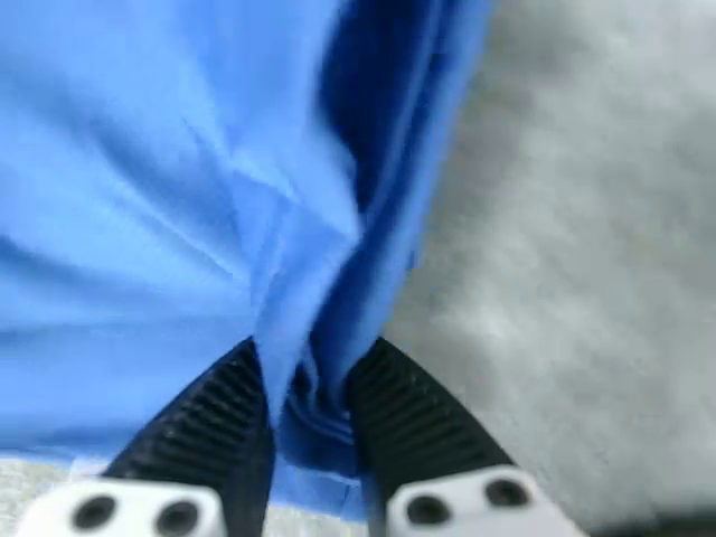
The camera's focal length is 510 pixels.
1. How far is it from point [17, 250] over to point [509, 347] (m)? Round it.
0.12 metres
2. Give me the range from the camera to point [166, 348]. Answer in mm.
The depth is 127 millimetres.
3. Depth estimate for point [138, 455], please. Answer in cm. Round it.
It's roughly 8 centimetres from the lens.
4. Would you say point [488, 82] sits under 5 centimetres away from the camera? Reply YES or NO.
NO
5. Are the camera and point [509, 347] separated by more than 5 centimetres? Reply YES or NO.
YES
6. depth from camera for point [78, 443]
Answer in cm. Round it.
Depth: 15 centimetres.
